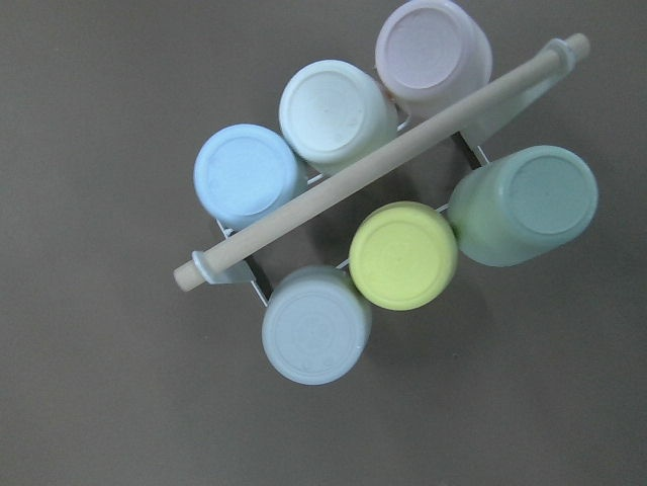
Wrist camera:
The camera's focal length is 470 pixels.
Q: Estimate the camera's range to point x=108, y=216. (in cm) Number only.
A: 42.0
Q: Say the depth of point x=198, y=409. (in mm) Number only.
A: 409
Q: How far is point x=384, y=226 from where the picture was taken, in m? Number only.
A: 0.261
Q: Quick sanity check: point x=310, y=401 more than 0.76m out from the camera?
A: no
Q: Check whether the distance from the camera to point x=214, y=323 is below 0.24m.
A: no
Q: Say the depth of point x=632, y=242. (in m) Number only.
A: 0.418
